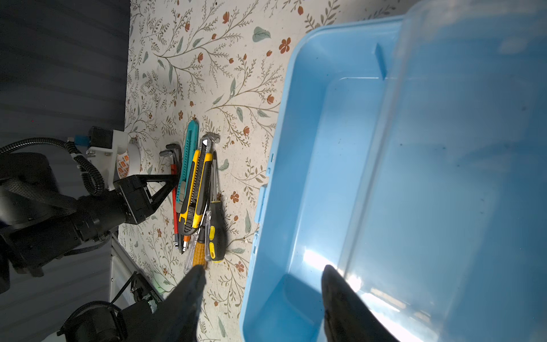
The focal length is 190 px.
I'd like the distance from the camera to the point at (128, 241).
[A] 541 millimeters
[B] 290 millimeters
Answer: A
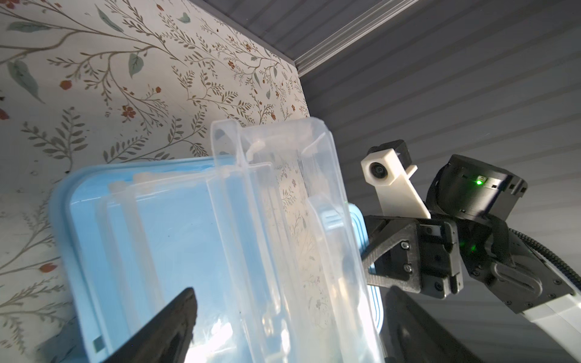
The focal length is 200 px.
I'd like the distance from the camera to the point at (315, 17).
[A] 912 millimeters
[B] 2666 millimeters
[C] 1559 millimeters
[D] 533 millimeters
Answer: D
